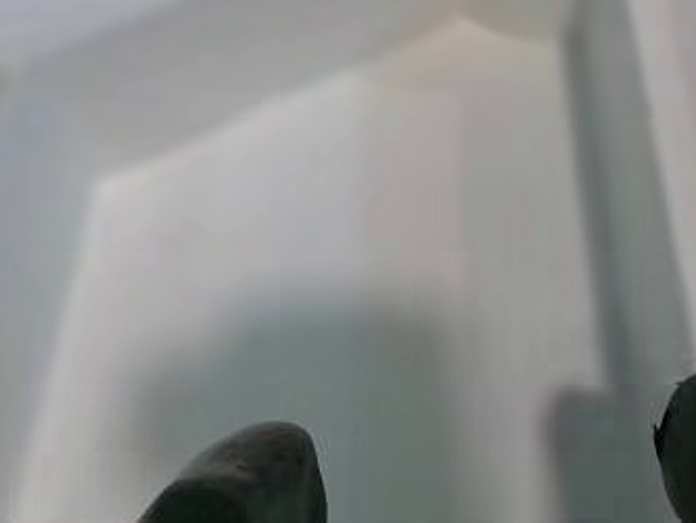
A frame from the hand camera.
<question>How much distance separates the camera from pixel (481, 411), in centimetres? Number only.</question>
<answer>13.4</answer>
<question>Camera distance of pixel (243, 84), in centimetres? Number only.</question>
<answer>17.4</answer>
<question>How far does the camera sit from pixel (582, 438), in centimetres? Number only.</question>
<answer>12.9</answer>
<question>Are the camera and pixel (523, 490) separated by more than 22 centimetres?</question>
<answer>no</answer>
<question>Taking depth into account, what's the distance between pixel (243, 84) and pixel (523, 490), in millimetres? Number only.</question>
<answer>97</answer>
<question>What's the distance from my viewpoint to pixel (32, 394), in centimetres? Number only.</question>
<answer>15.7</answer>
